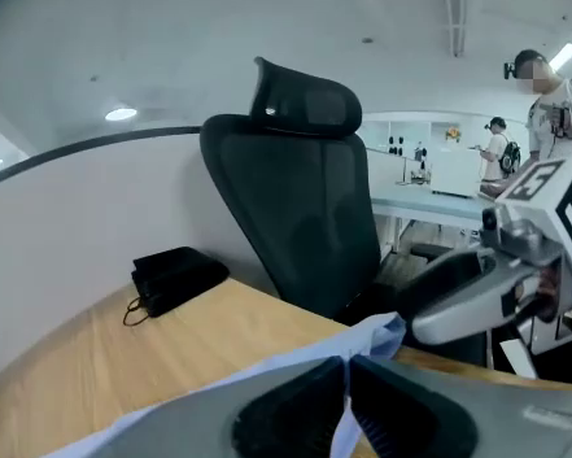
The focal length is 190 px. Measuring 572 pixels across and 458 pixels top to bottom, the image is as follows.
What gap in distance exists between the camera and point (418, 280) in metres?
0.155

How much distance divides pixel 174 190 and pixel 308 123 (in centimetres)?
31.6

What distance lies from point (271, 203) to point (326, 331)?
282 millimetres

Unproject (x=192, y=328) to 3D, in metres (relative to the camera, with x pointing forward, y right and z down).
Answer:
(0.200, -0.108, 0.105)

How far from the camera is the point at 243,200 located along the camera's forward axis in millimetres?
367

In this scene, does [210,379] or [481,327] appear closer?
[481,327]

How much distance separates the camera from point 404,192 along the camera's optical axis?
0.958 metres

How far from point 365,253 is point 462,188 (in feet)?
2.597

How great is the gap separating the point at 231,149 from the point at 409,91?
5.051 metres

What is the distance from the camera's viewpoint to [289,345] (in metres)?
0.160

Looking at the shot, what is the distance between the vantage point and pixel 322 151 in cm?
49.2

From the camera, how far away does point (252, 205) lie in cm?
37.5

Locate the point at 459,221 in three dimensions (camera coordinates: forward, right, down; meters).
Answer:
(0.568, 0.657, -0.057)

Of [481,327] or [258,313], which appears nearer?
[481,327]

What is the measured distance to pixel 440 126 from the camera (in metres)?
3.547

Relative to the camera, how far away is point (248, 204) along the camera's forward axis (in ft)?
1.218

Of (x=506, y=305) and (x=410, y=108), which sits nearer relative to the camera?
(x=506, y=305)

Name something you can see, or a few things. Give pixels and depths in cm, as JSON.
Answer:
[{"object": "blue cloth", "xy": [371, 337], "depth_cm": 13.7}]
